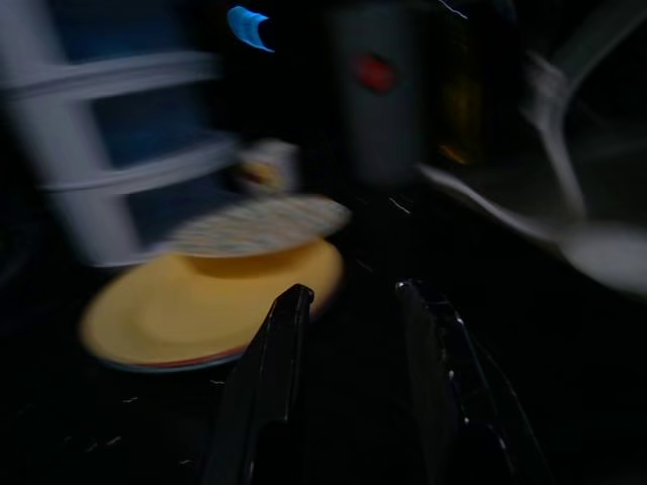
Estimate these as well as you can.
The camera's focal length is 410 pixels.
1. How far does the camera sit from the spot at column 208, row 278 (metres)?
0.407 metres
2. How far does the spot at column 88, row 153 sit from the spot at column 443, row 397 (metres)?
0.461 metres
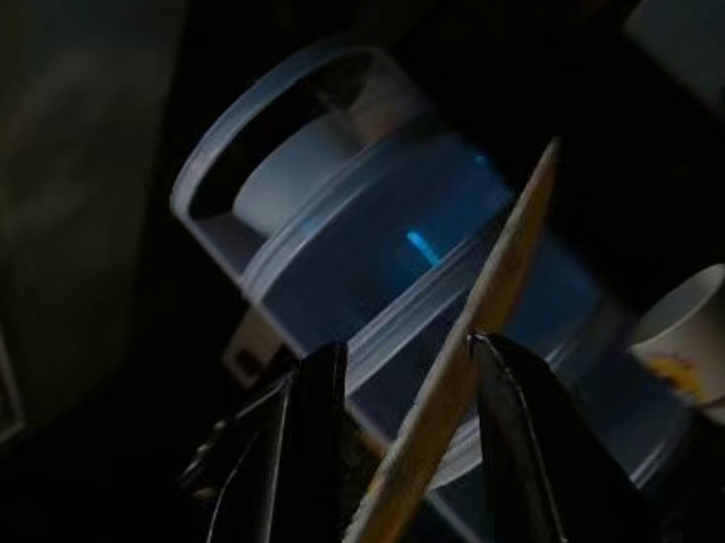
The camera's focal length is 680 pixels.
3. How far does the camera sit from the spot at column 226, row 133 (metres)?
0.537 metres
4. How far does the spot at column 715, row 422 sit from the spot at column 236, row 209 (metres)?
0.397 metres
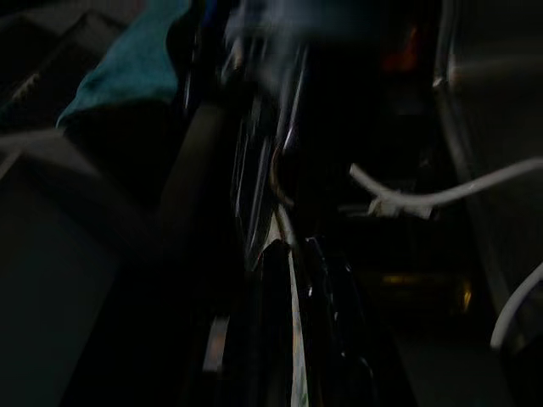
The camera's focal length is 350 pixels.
5. How far does the camera sit from the spot at column 529, row 309 (metres)?
0.378 metres
6. How far does the spot at column 318, row 258 sit from the spot at column 499, row 312 (metres)?
0.429 metres
